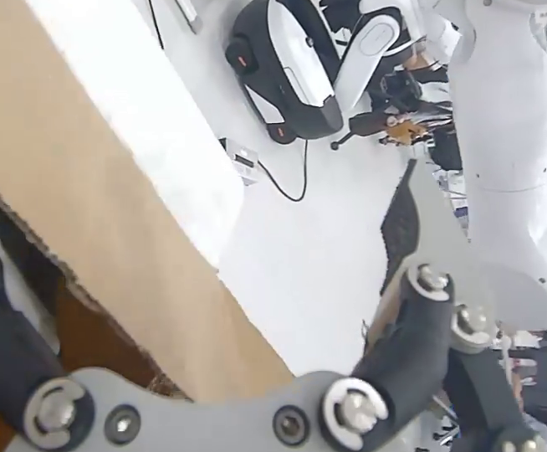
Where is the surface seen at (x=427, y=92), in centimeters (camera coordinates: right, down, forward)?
(95.6, -82.2, 252.4)

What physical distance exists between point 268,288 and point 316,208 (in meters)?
0.711

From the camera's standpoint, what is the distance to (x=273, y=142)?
2.015 metres

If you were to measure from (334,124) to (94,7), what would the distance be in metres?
1.622

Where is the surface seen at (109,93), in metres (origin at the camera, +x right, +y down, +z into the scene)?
(-0.166, -0.133, 0.376)

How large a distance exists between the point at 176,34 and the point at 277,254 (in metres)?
1.091

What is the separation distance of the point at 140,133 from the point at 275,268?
1.555 m

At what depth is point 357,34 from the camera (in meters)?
1.642

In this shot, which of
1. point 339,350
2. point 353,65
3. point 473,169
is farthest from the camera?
point 339,350

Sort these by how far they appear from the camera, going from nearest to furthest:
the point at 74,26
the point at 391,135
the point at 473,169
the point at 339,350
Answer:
the point at 74,26 → the point at 473,169 → the point at 339,350 → the point at 391,135

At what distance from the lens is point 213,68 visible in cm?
158.5

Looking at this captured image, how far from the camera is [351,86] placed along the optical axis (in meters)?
1.813

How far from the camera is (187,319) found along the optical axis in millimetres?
220

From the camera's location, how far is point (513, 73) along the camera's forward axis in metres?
0.354

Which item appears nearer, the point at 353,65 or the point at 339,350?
the point at 353,65

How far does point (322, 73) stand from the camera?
1730 millimetres

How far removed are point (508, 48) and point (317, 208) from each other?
6.836 feet

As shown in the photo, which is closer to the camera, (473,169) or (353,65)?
(473,169)

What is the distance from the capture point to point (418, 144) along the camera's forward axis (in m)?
5.391

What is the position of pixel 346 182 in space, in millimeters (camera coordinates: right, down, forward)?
(510, -311, 2911)

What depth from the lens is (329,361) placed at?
2.334 meters

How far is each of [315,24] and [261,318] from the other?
4.406 feet

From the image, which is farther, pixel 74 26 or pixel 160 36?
pixel 160 36
